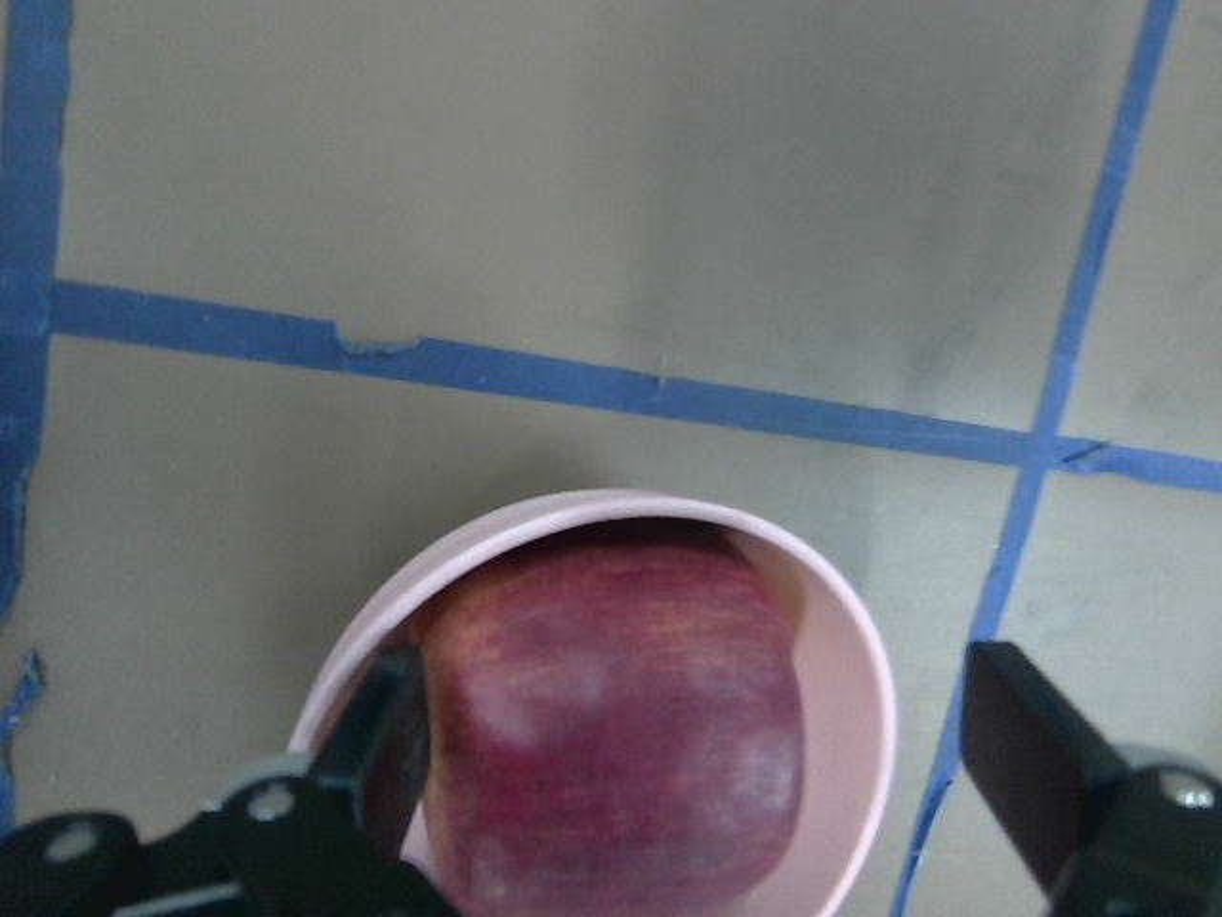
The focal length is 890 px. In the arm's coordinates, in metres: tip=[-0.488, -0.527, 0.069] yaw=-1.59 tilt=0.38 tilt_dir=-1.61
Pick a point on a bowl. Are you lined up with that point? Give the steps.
Bowl: pixel (842, 667)
Spot straight below the gripper: (690, 671)
Error right in the picture ≈ 0.045 m
Error up in the picture ≈ -0.016 m
Picture right, in the arm's axes = (cos(yaw), sin(yaw)) = (cos(-1.59), sin(-1.59)) = (-0.019, -1.000)
Picture up, in the arm's axes = (-sin(yaw), cos(yaw)) = (1.000, -0.019)
Move = error right × picture right + error up × picture up = 0.045 × (-0.019, -1.000) + (-0.016) × (1.000, -0.019) = (-0.017, -0.045) m
New position = tip + move = (-0.488, -0.527) + (-0.017, -0.045) = (-0.505, -0.572) m
Distance to move = √((-0.017)² + (-0.045)²) = 0.048 m
Lined up (within 0.02 m)? 0.048 ≥ 0.02, so no
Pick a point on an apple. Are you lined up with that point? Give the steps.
Apple: pixel (613, 682)
Spot straight below the gripper: (690, 671)
Error right in the picture ≈ -0.016 m
Error up in the picture ≈ 0.003 m
Picture right, in the arm's axes = (cos(yaw), sin(yaw)) = (cos(-1.59), sin(-1.59)) = (-0.019, -1.000)
Picture up, in the arm's axes = (-sin(yaw), cos(yaw)) = (1.000, -0.019)
Move = error right × picture right + error up × picture up = -0.016 × (-0.019, -1.000) + 0.003 × (1.000, -0.019) = (0.003, 0.016) m
New position = tip + move = (-0.488, -0.527) + (0.003, 0.016) = (-0.485, -0.511) m
Distance to move = √(0.003² + 0.016²) = 0.016 m
Lined up (within 0.02 m)? 0.016 < 0.02, so yes
